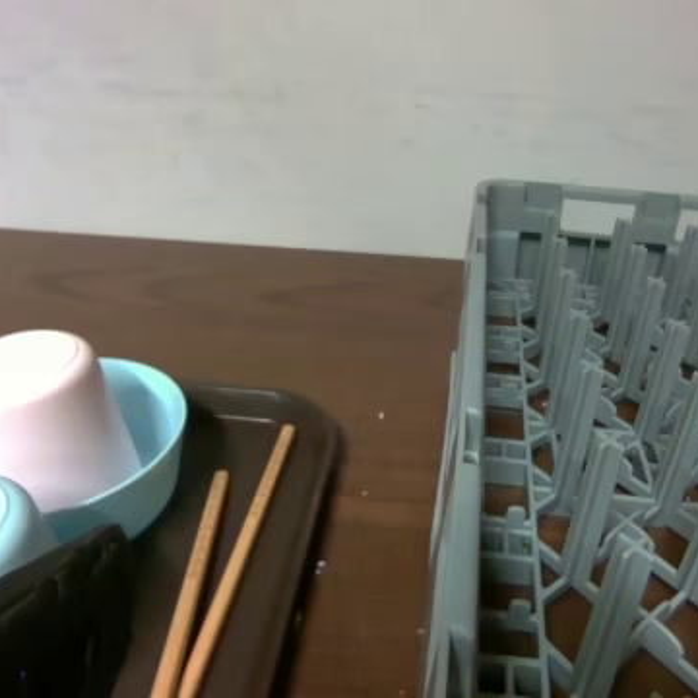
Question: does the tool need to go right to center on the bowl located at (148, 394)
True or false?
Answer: false

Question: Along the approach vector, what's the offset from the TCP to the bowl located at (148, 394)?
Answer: around 22.1 centimetres

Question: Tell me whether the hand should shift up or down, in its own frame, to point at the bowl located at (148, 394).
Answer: down

